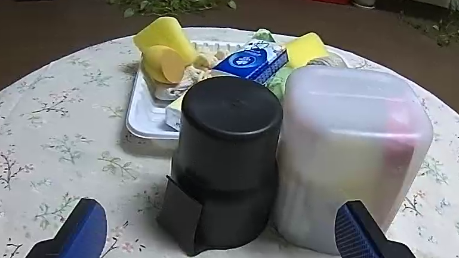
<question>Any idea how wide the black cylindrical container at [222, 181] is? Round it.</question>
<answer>about 8 cm</answer>
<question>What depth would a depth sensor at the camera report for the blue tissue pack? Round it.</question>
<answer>about 39 cm</answer>
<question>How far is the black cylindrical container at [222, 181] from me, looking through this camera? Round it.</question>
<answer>about 24 cm</answer>
